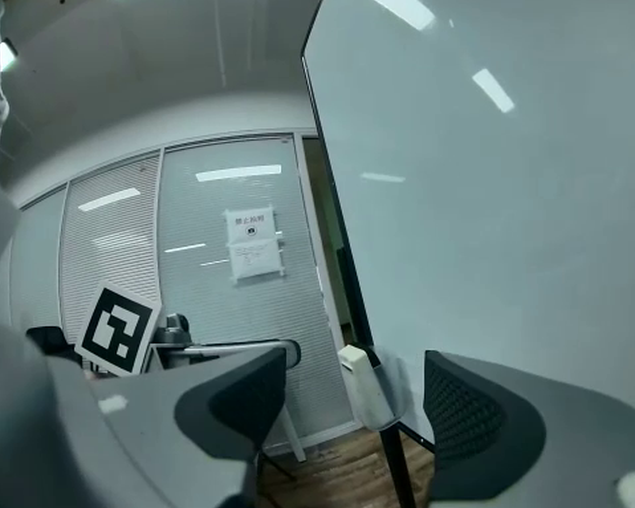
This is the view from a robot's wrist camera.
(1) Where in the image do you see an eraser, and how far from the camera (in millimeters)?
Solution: (357, 380), 217 millimeters
